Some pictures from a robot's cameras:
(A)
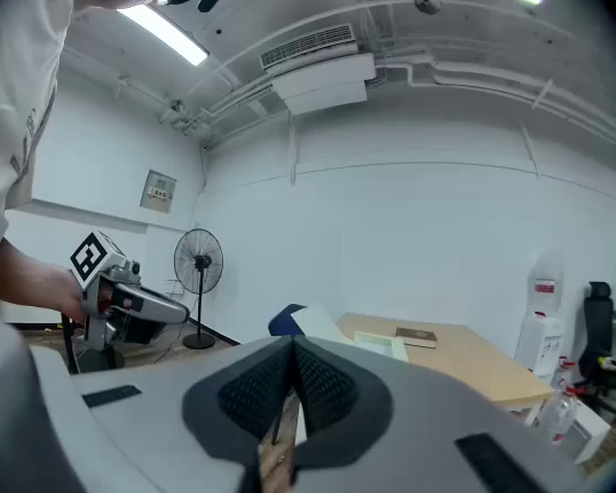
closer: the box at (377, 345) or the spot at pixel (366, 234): The box at (377, 345).
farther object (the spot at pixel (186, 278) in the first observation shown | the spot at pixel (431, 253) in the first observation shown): The spot at pixel (186, 278) in the first observation shown.
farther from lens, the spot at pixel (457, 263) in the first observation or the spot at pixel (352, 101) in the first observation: The spot at pixel (352, 101) in the first observation.
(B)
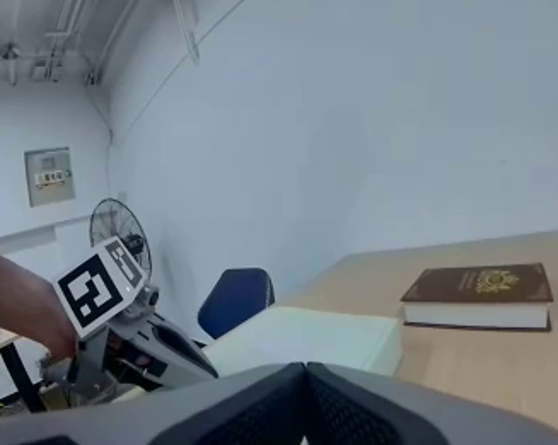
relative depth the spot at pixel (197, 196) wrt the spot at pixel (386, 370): 1.4 m.
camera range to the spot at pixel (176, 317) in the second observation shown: 2.3 m.
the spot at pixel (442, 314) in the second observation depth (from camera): 0.3 m.
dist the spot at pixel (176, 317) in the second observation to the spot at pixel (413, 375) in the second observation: 2.4 m.
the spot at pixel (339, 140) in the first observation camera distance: 1.7 m.
